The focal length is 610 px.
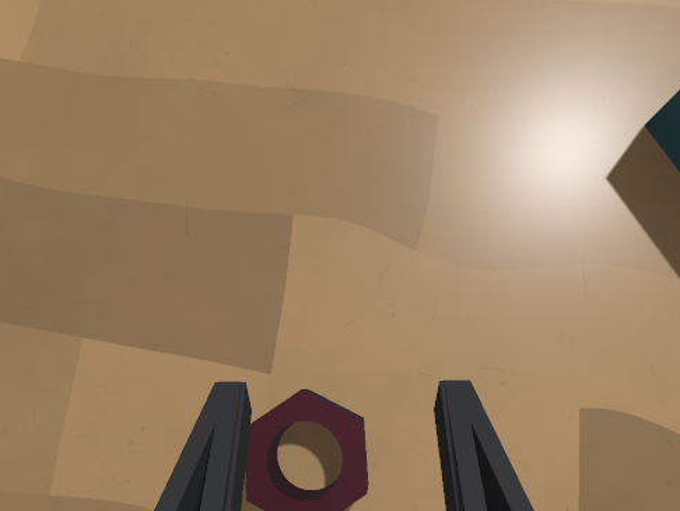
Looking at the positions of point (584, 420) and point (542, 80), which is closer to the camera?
point (584, 420)

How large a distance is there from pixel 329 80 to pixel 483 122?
6.3 cm

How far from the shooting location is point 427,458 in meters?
0.214

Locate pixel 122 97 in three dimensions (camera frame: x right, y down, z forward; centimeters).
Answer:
(-8.9, -6.4, 25.0)

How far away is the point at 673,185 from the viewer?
0.746ft

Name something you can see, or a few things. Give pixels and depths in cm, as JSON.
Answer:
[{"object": "nut", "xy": [272, 478], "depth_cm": 19.8}]

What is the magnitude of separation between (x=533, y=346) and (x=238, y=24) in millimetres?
173

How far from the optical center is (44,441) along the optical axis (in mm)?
224

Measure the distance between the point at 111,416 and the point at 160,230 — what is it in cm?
7.1

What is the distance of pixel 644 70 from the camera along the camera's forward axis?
9.35 inches

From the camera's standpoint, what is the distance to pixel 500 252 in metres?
0.227

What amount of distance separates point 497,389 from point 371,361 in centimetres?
4.5

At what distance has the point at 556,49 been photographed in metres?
0.242

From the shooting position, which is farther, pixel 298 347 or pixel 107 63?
pixel 107 63

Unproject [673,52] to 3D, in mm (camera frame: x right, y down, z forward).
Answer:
(130, -79, 238)

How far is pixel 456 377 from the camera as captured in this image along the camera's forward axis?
0.219 metres

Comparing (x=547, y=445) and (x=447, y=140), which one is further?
(x=447, y=140)

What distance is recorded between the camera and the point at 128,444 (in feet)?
0.727
